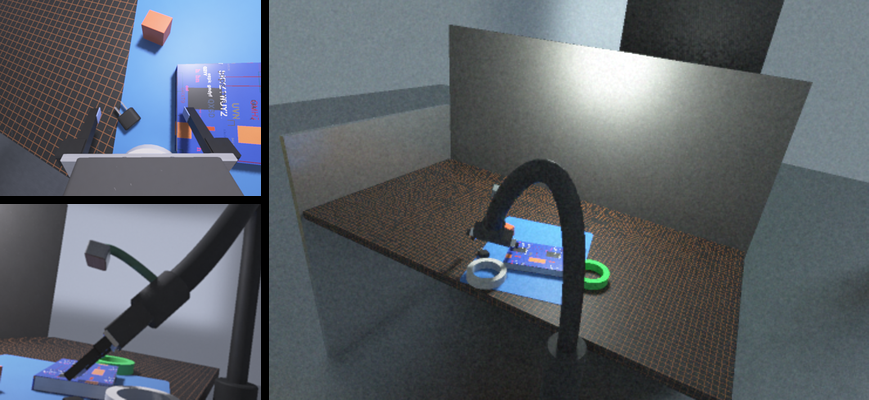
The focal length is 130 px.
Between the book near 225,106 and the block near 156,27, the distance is 13.6 centimetres.
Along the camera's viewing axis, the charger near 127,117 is 18.3 centimetres out.
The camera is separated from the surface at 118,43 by 22.3 centimetres.
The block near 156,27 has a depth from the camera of 17.5 centimetres.
